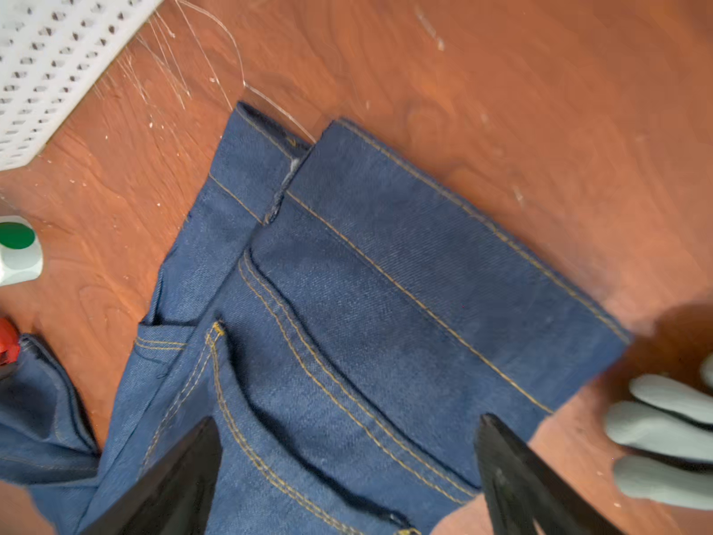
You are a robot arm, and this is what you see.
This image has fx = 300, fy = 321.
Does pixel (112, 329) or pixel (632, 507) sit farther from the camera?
Ranking pixel (112, 329) and pixel (632, 507) by depth, the farther comes out as pixel (112, 329).
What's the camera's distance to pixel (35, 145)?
Relative to the camera, pixel (35, 145) sits at a depth of 21.6 centimetres.
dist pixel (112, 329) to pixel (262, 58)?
A string stretched from pixel (112, 329) to pixel (262, 58) would measure 23.3 centimetres.
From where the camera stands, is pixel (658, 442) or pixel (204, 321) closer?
Measured from the camera, the closer of pixel (658, 442) and pixel (204, 321) is pixel (658, 442).
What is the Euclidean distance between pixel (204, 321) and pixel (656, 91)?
Pixel (656, 91) lies at a distance from pixel (204, 321) of about 23.3 centimetres.
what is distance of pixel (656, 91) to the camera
Pixel (656, 91) is at a depth of 11.5 centimetres.
